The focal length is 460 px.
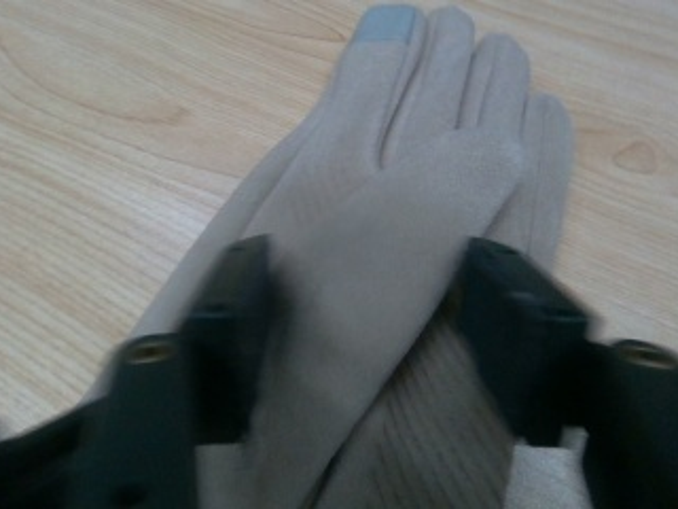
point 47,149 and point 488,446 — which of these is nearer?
point 488,446

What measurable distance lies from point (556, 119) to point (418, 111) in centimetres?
4.8

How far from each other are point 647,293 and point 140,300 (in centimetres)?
12.9

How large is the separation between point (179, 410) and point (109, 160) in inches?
4.18

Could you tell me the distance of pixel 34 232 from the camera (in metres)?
0.121

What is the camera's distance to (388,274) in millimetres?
86

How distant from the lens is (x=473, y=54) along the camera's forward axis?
14.5 cm

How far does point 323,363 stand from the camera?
0.265 ft

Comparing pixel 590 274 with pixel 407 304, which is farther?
pixel 590 274

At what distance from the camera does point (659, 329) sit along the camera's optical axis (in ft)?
0.378

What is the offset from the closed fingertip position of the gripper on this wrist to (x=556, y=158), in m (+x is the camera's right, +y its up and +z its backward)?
(0.055, 0.035, -0.016)

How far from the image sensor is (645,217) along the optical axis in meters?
0.133

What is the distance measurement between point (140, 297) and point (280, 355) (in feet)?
0.162

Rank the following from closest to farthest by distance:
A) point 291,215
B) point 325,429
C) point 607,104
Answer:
1. point 325,429
2. point 291,215
3. point 607,104

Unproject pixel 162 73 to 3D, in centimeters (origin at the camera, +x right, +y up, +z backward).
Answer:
(-6.1, 6.2, -15.5)

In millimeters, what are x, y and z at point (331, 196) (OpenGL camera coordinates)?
(-2, 13, -101)

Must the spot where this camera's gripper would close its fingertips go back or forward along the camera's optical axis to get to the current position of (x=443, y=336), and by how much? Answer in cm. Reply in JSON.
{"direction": "back", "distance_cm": 2.3}

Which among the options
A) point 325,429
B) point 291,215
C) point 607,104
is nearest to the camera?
point 325,429

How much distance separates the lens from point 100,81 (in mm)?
152

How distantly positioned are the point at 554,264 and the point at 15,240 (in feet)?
0.462

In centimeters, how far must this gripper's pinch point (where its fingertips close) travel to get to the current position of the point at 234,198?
4.0

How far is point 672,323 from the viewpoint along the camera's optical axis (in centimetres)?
11.6

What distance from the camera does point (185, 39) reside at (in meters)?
0.165

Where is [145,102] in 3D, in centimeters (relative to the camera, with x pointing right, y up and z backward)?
(-6.3, 5.0, -14.7)

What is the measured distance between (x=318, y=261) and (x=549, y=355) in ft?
0.140

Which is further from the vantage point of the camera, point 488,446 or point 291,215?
point 291,215

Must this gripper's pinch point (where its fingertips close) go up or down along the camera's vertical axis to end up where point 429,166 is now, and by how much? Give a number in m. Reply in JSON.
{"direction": "up", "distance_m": 0.027}
